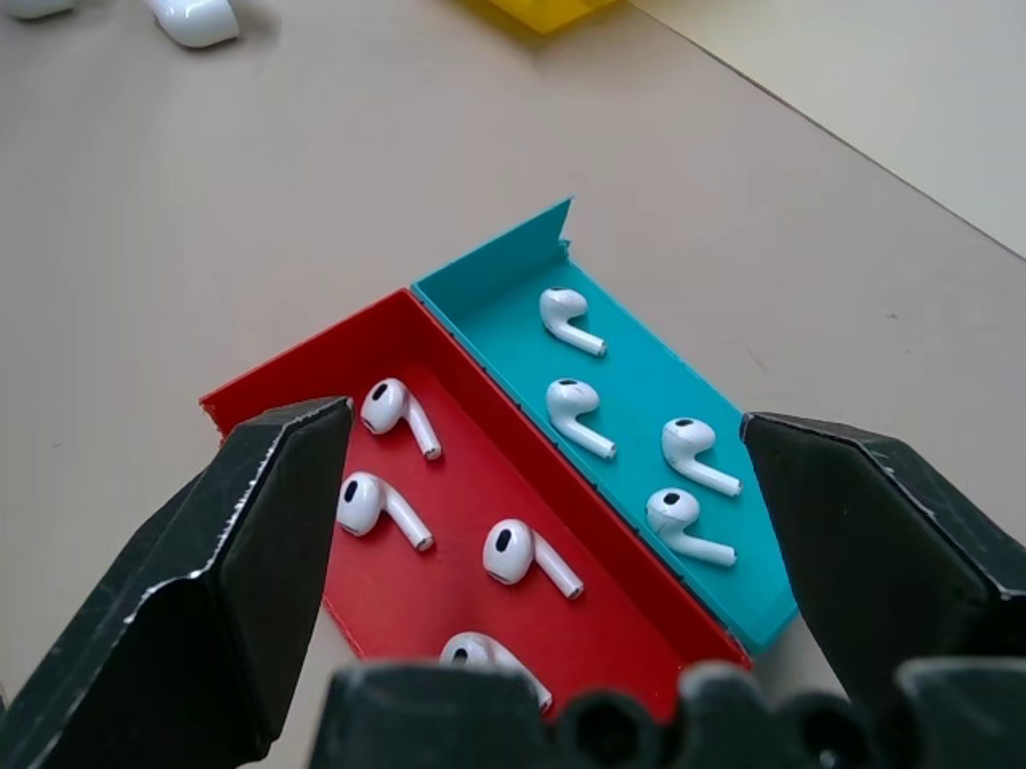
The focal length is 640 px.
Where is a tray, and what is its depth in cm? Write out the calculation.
Location: (396, 601)
Opposite edges: (353, 644), (559, 454)
Span in the image = √((559 - 353)² + (644 - 454)²) = 280 px
True span ≈ 7.8 cm
Depth = focal length × true span / span in the image = 640 × 7.8 / 280 = 17.8 cm
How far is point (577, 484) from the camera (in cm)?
17.7
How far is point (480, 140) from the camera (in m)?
0.296
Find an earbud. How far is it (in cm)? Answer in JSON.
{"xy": [390, 404], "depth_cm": 20.4}
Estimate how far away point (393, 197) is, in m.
0.272
